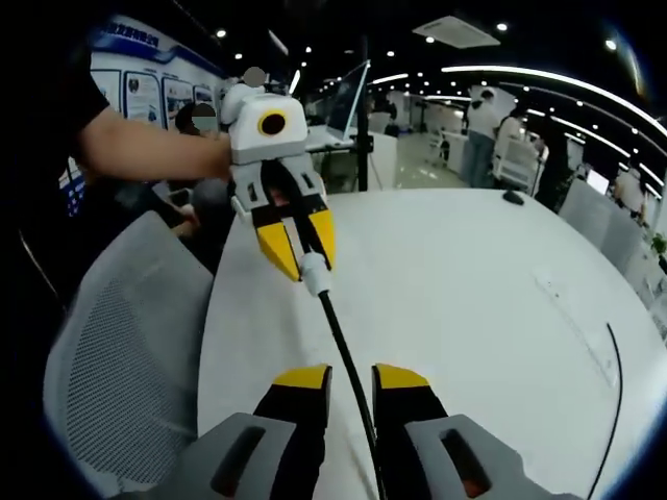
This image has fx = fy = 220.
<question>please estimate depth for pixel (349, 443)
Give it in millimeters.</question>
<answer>Roughly 152 mm from the viewpoint.</answer>
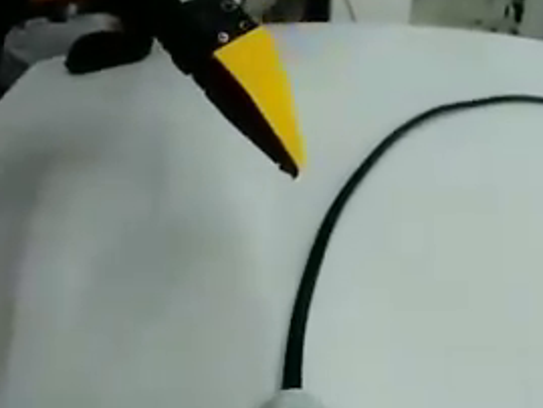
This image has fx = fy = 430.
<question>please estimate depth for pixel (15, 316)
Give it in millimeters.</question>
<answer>Roughly 160 mm from the viewpoint.</answer>
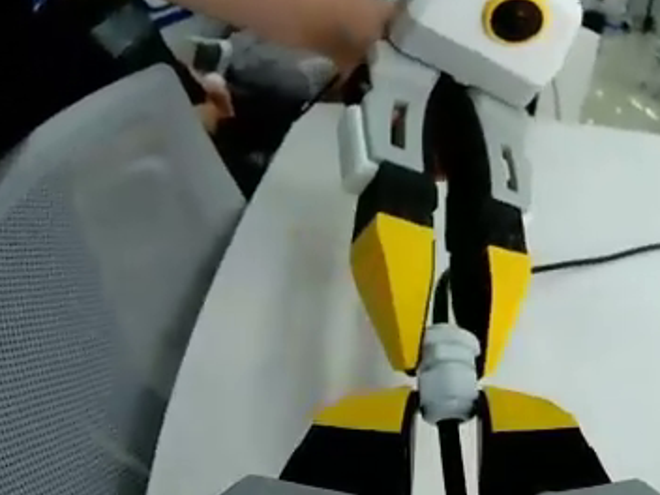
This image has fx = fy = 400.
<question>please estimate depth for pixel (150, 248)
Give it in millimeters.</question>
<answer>Roughly 295 mm from the viewpoint.</answer>
